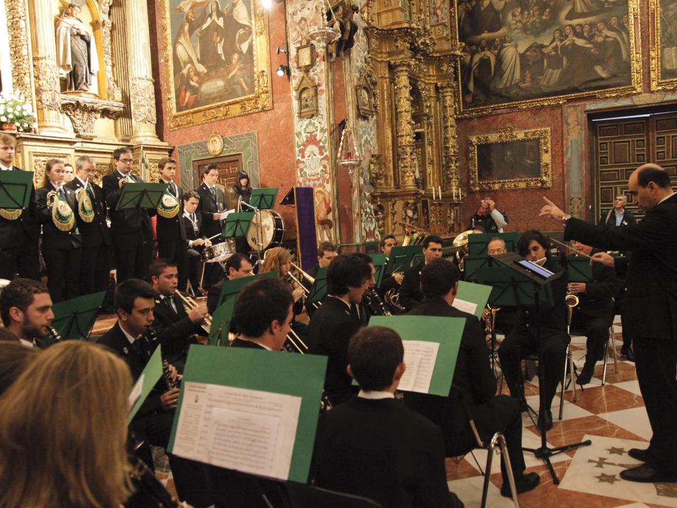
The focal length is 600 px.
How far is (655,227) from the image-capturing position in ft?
11.8

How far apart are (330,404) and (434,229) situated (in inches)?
381

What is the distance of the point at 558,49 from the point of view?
12213 millimetres

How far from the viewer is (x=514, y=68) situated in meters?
12.7

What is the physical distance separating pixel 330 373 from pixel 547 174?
10496mm

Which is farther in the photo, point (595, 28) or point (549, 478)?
point (595, 28)

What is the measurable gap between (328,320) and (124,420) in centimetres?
199

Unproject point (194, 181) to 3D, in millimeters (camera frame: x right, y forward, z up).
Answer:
(-3044, 12715, 1522)

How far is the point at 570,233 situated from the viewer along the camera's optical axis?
3839 mm

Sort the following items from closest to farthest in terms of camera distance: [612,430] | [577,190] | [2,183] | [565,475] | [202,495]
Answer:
1. [202,495]
2. [565,475]
3. [612,430]
4. [2,183]
5. [577,190]

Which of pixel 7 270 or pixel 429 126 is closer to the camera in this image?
pixel 7 270

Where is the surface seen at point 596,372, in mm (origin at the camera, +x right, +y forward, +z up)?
(2550, 6052, -1172)

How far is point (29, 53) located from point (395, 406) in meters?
11.2

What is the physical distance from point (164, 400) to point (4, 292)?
110 cm

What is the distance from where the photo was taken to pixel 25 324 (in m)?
3.27

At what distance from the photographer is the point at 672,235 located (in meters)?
3.59

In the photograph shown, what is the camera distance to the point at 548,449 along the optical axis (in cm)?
416

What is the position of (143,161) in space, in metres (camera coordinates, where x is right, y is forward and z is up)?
(-4.02, 12.40, 1.91)

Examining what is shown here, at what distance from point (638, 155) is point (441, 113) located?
4.00m

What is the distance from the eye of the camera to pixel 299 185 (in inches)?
423

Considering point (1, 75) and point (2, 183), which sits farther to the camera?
point (1, 75)

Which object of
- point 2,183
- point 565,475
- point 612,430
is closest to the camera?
point 565,475

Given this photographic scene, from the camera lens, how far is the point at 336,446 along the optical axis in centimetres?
206
